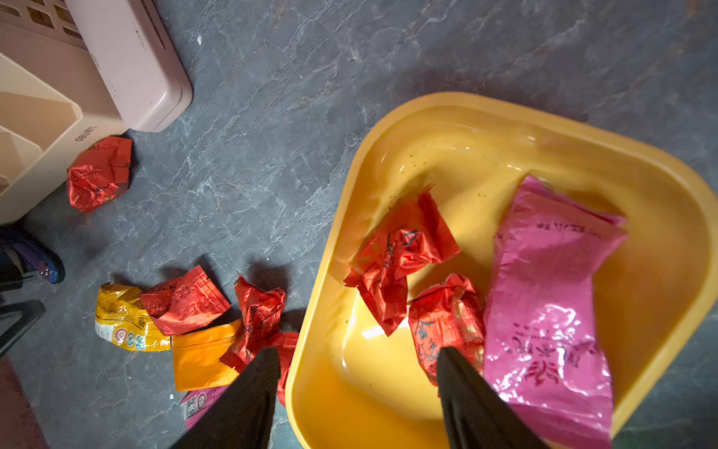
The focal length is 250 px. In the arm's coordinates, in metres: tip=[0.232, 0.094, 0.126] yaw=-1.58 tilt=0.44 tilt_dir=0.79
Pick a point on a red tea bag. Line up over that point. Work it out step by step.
Red tea bag: pixel (410, 242)
Going straight down, the gripper lands at: (393, 284)
Offset right in the picture ≈ 0.010 m
Offset up in the picture ≈ 0.029 m
Picture right, in the arm's axes = (cos(yaw), sin(yaw)) = (cos(-1.58), sin(-1.58)) = (-0.009, -1.000)
Picture up, in the arm's axes = (-sin(yaw), cos(yaw)) = (1.000, -0.009)
Move = offset right * picture right + offset up * picture up = 0.010 * (-0.009, -1.000) + 0.029 * (1.000, -0.009) = (0.029, -0.010) m
Target = tip + move = (0.232, 0.094) + (0.029, -0.010) = (0.261, 0.084) m
Length of the move = sqrt(0.029^2 + (-0.010)^2) = 0.031 m
Lined up before moving (within 0.02 m)? 0.031 >= 0.02, so no
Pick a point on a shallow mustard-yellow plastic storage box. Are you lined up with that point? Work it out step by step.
Shallow mustard-yellow plastic storage box: pixel (465, 142)
Going straight down, the gripper lands at: (393, 284)
Offset right in the picture ≈ 0.040 m
Offset up in the picture ≈ 0.088 m
Picture right, in the arm's axes = (cos(yaw), sin(yaw)) = (cos(-1.58), sin(-1.58)) = (-0.009, -1.000)
Picture up, in the arm's axes = (-sin(yaw), cos(yaw)) = (1.000, -0.009)
Move = offset right * picture right + offset up * picture up = 0.040 * (-0.009, -1.000) + 0.088 * (1.000, -0.009) = (0.088, -0.041) m
Target = tip + move = (0.232, 0.094) + (0.088, -0.041) = (0.320, 0.053) m
Length of the move = sqrt(0.088^2 + (-0.041)^2) = 0.097 m
Lined up (within 0.02 m)? 0.097 >= 0.02, so no
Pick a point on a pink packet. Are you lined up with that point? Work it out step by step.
Pink packet: pixel (547, 373)
Going straight down, the gripper lands at: (393, 284)
Offset right in the picture ≈ 0.082 m
Offset up in the picture ≈ -0.026 m
Picture right, in the arm's axes = (cos(yaw), sin(yaw)) = (cos(-1.58), sin(-1.58)) = (-0.009, -1.000)
Picture up, in the arm's axes = (-sin(yaw), cos(yaw)) = (1.000, -0.009)
Move = offset right * picture right + offset up * picture up = 0.082 * (-0.009, -1.000) + (-0.026) * (1.000, -0.009) = (-0.027, -0.082) m
Target = tip + move = (0.232, 0.094) + (-0.027, -0.082) = (0.205, 0.012) m
Length of the move = sqrt((-0.027)^2 + (-0.082)^2) = 0.086 m
Lined up (within 0.02 m)? 0.086 >= 0.02, so no
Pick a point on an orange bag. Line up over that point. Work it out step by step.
Orange bag: pixel (198, 348)
Going straight down, the gripper lands at: (393, 284)
Offset right in the picture ≈ -0.206 m
Offset up in the picture ≈ -0.100 m
Picture right, in the arm's axes = (cos(yaw), sin(yaw)) = (cos(-1.58), sin(-1.58)) = (-0.009, -1.000)
Picture up, in the arm's axes = (-sin(yaw), cos(yaw)) = (1.000, -0.009)
Move = offset right * picture right + offset up * picture up = -0.206 * (-0.009, -1.000) + (-0.100) * (1.000, -0.009) = (-0.098, 0.207) m
Target = tip + move = (0.232, 0.094) + (-0.098, 0.207) = (0.134, 0.301) m
Length of the move = sqrt((-0.098)^2 + 0.207^2) = 0.229 m
Lined up before moving (within 0.02 m)? 0.229 >= 0.02, so no
